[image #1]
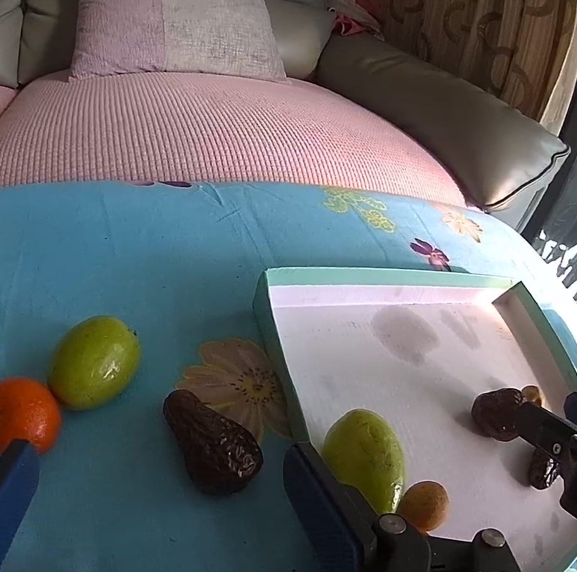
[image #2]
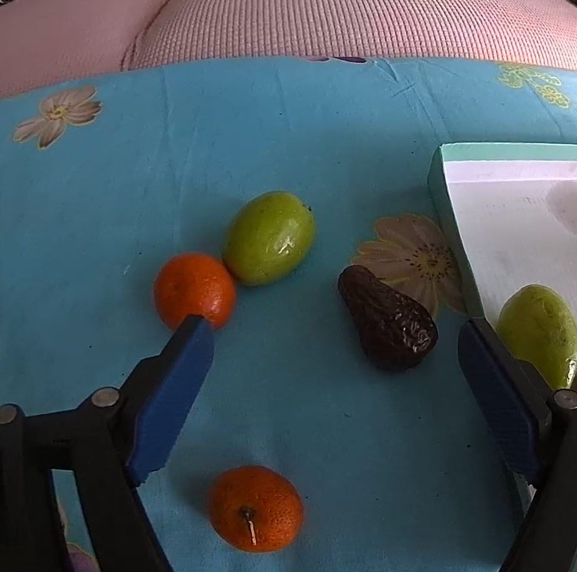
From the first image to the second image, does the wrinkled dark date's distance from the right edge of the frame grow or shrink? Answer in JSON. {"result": "shrink"}
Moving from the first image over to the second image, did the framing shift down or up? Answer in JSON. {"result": "down"}
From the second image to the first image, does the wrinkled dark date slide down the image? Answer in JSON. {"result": "yes"}
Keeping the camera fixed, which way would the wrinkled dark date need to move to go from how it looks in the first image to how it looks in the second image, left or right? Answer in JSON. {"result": "right"}
